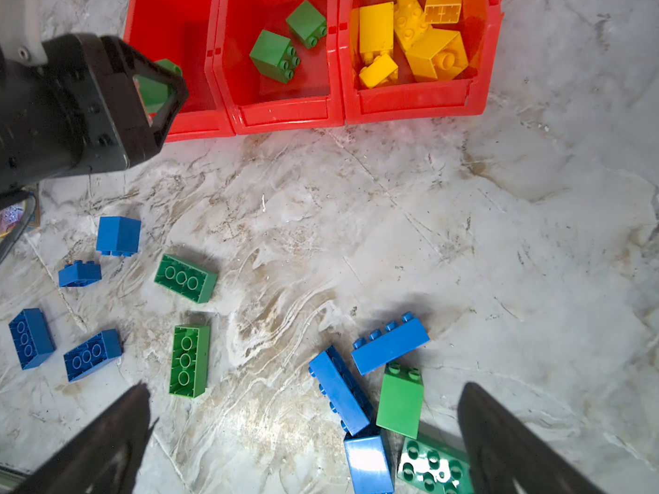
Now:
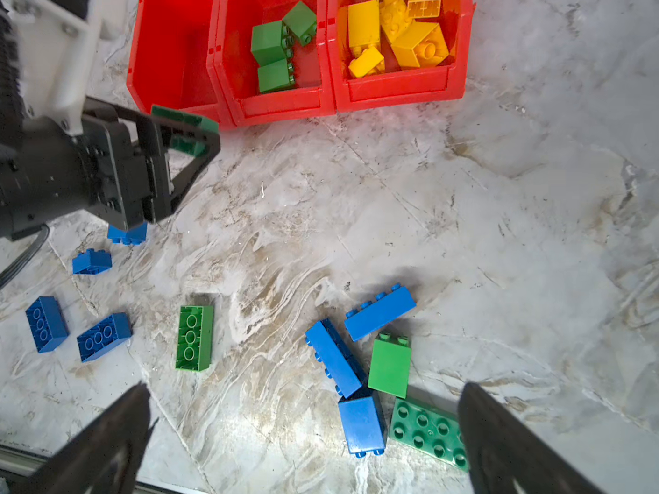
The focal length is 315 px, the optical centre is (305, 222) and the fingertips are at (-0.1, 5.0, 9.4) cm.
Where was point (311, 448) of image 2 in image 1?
[313, 482]
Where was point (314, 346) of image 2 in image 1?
[318, 377]
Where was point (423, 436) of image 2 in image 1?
[434, 479]
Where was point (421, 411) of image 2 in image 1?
[432, 451]
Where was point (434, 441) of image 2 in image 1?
[446, 484]
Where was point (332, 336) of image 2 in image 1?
[338, 366]
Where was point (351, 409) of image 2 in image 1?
[358, 448]
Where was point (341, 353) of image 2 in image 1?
[347, 385]
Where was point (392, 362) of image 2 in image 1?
[403, 400]
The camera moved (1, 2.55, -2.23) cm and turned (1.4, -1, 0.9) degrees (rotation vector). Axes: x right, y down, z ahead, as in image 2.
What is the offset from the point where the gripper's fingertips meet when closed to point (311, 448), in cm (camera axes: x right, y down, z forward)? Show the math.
In image 1: (313, 482)
Lens distortion: small
Without the rotation = (313, 482) rotated by (-1.4, 1, -0.9) degrees = (323, 495)
Disparity in y = 495 - 448 = 47 px
Pixels from centre = 495 - 222 = 273 px
Depth = (focal length * move down - pixels from centre * move ahead) / disparity = (315 * 2.55 - 273 * (-2.23)) / 47 = (803.25 - (-608.79)) / 47 = 1412.04 / 47 = 30.0 cm
Right of the camera ≈ 0.6 cm
Down from the camera ≈ 20.2 cm
Offset = (right, down, depth) - fingertips = (0.6, 20.2, 30.0) - (-0.1, 5.0, 9.4) = (0.7, 15.2, 20.6) cm
Between the fingers? no
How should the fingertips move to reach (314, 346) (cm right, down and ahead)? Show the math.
In image 1: (318, 377)
Lens distortion: small
Without the rotation = (318, 377) rotated by (-1.4, 1, -0.9) degrees = (326, 387)
Disparity in y = 387 - 346 = 41 px
Pixels from centre = 387 - 222 = 165 px
Depth = (focal length * move down - pixels from centre * move ahead) / disparity = (315 * 2.55 - 165 * (-2.23)) / 41 = (803.25 - (-367.95)) / 41 = 1171.2 / 41 = 28.6 cm
Right of the camera ≈ 0.9 cm
Down from the camera ≈ 10.5 cm
Offset = (right, down, depth) - fingertips = (0.9, 10.5, 28.6) - (-0.1, 5.0, 9.4) = (1.0, 5.5, 19.2) cm
Between the fingers? no
